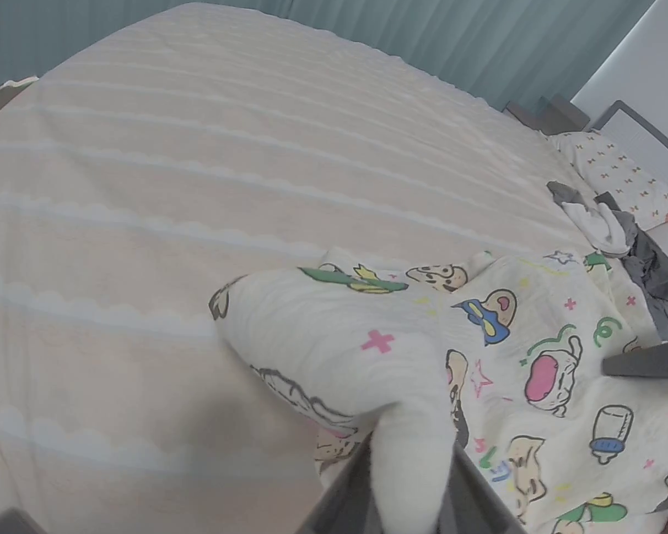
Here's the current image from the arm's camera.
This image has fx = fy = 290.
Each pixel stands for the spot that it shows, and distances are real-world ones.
> What distance is there between pixel (x=615, y=256) and pixel (x=337, y=239)? No need to be exact. Write numbers in words.
Seven hundred seven millimetres.
> Quick one: depth of pixel (x=609, y=249)? No need to be exact. Write numbers in words.
Four hundred sixty-one millimetres.
> Check which of pixel (x=337, y=239) and pixel (x=505, y=292) is farther from the camera.
Pixel (x=337, y=239).
> Pixel (x=246, y=74) and pixel (x=398, y=65): which one is nearer to the camera?
Pixel (x=246, y=74).
